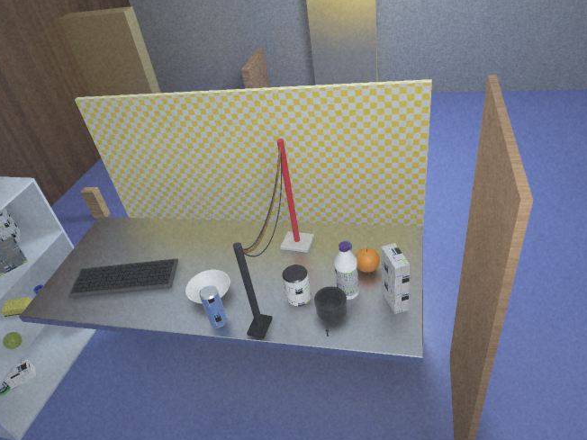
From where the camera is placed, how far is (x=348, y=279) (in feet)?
4.353

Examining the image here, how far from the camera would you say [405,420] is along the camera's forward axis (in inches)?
72.42

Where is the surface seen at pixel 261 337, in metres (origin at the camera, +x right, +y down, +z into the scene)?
(-0.091, 0.335, 1.308)

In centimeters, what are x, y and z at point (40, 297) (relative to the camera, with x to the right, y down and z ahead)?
(-86.6, 26.6, 156.3)

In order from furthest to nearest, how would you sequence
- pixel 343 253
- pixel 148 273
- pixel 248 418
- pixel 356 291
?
pixel 248 418 → pixel 148 273 → pixel 356 291 → pixel 343 253

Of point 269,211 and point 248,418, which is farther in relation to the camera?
point 248,418

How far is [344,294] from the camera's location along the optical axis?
133.5 centimetres

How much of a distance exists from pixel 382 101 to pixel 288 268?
2.062 feet

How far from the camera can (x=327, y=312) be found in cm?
130.3

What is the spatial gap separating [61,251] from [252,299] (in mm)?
1444

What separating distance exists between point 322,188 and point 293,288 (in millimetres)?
568

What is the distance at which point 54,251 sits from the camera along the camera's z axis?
2.273m

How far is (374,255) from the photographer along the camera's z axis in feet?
4.657

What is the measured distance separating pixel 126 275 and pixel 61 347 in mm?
1088

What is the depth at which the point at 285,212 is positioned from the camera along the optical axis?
6.255 ft

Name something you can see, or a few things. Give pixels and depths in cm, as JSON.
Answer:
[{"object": "can", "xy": [296, 285], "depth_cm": 132.4}, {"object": "bowl", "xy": [206, 280], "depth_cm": 150.6}, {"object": "box", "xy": [395, 278], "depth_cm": 122.6}]

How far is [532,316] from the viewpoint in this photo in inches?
84.28
